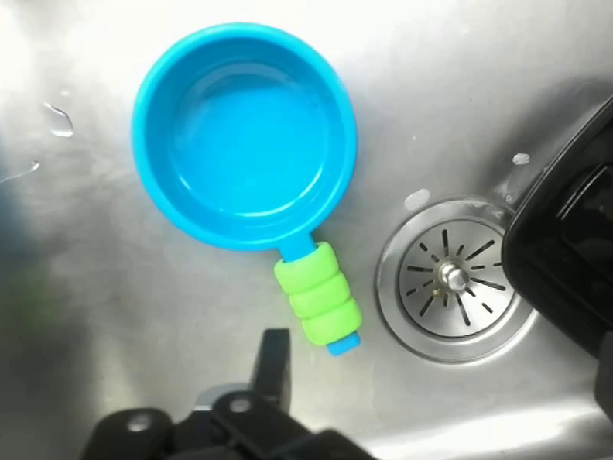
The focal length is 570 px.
Question: Grasp planning: width of the bright green grip?
Answer: It's about 3.5 cm across.

Question: How long is the bright green grip in reality?
Answer: Around 5.2 cm long.

Question: Range to the drain at <455, 312>?
Answer: About 38.0 cm.

